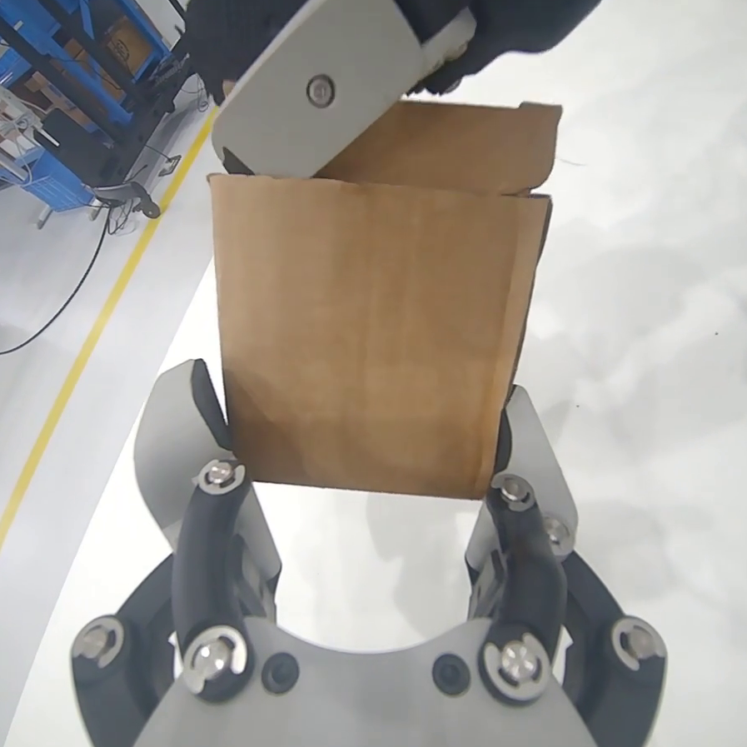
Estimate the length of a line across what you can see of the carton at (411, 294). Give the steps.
Actual span ≈ 8.0 cm
Opposite edges: (217, 278), (528, 304)
Apparent span = √((528 - 217)² + (304 - 278)²) = 312 px
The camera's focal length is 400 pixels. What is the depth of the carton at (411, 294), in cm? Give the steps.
Distance = focal length · actual span / apparent span = 400 · 8.0 / 312 = 10.3 cm
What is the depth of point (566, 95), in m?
0.28
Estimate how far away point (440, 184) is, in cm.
9.2
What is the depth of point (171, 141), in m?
2.15
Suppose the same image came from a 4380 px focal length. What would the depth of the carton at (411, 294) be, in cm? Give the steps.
Distance = focal length · actual span / apparent span = 4380 · 8.0 / 312 = 112.3 cm
